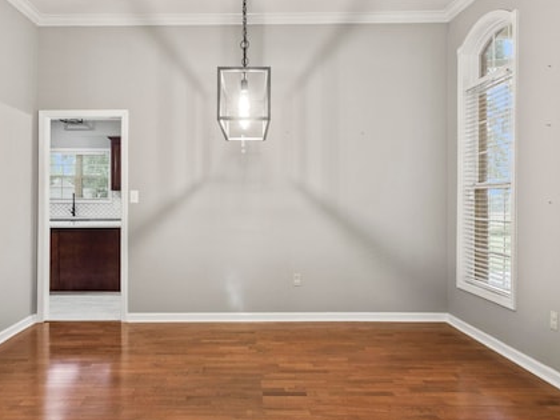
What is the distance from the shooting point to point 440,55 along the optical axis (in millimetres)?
5007

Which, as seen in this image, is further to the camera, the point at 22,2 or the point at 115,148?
the point at 115,148

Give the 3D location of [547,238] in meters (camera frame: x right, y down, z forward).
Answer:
(1.79, 0.18, 3.52)

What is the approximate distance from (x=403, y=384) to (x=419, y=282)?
1849 millimetres

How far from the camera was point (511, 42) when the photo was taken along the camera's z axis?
13.2 feet

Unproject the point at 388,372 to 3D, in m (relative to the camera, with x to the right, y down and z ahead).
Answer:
(0.75, 1.14, 3.58)

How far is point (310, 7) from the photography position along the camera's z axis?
183 inches

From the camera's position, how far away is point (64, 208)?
717 centimetres

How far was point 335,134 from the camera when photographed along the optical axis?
4956 millimetres

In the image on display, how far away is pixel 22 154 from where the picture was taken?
4.39 meters

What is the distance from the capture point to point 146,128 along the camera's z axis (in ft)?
15.7

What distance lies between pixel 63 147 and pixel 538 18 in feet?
20.4

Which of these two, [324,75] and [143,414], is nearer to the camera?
[143,414]

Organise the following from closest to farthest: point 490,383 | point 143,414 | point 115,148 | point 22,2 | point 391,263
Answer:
point 143,414 → point 490,383 → point 22,2 → point 391,263 → point 115,148

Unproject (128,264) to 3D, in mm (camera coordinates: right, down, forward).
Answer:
(-1513, 545, 4788)

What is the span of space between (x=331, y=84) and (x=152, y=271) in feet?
8.49

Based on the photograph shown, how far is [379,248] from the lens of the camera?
5016 mm

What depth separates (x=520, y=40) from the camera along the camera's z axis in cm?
374

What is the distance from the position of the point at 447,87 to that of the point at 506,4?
112cm

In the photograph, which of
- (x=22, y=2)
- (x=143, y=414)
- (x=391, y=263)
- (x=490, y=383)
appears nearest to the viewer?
(x=143, y=414)

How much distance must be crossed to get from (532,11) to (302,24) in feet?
6.78

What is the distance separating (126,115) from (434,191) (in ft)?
10.4

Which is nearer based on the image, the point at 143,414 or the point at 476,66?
the point at 143,414
